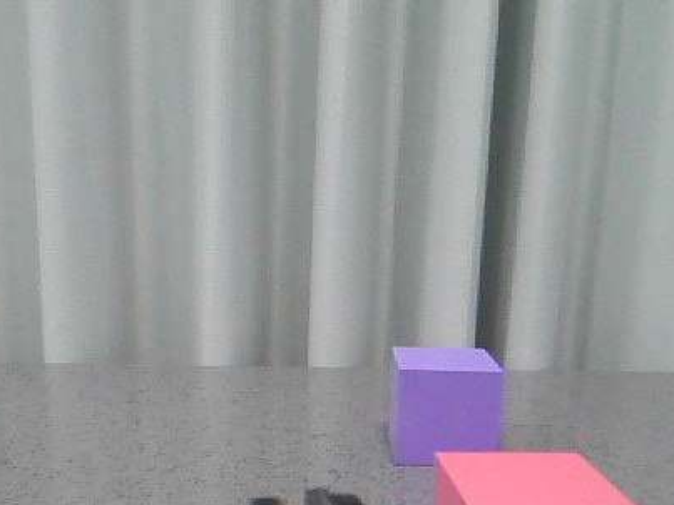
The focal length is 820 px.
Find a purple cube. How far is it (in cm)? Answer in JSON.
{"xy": [445, 388], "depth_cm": 48.1}
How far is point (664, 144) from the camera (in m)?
0.70
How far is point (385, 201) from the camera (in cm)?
71.5
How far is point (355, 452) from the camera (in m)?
0.52
